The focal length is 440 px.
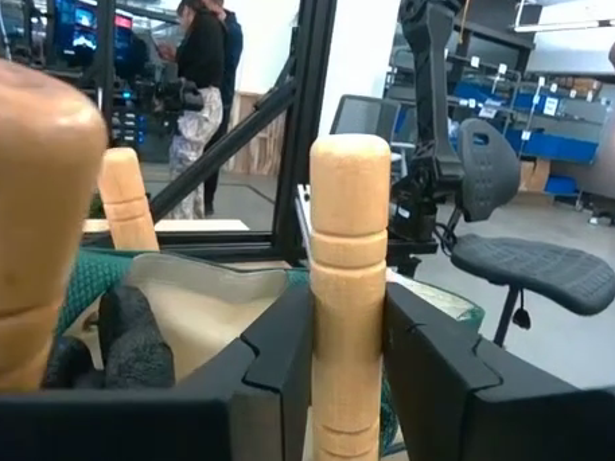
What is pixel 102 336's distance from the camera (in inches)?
6.42

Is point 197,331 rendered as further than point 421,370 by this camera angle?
Yes

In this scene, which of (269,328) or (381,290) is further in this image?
(381,290)

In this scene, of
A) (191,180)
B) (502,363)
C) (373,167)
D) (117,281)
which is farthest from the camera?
(191,180)

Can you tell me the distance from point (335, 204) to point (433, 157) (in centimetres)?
62.8

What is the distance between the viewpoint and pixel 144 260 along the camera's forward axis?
0.180 metres

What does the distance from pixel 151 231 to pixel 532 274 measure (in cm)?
116.4

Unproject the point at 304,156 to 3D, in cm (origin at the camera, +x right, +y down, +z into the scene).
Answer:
(-0.4, -9.9, 58.7)

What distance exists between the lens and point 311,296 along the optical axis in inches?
3.82

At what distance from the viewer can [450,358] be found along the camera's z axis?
6.6cm

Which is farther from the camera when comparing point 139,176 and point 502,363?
point 139,176

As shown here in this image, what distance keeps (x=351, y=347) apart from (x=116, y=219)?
130mm

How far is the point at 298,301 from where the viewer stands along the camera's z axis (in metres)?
0.092

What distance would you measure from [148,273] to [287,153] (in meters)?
0.427

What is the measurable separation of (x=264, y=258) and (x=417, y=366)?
0.555m

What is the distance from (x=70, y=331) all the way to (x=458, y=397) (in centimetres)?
15.1

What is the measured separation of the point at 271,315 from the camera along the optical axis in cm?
8.5

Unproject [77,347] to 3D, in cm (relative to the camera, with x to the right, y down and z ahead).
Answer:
(-8.5, 4.4, 16.1)

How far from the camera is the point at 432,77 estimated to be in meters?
0.696

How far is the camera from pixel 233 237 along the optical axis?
2.122 ft

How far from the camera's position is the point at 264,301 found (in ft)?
0.629

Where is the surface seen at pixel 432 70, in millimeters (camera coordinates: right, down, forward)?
(201, -257, 696)

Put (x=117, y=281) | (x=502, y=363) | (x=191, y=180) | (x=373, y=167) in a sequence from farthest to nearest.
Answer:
(x=191, y=180)
(x=117, y=281)
(x=373, y=167)
(x=502, y=363)
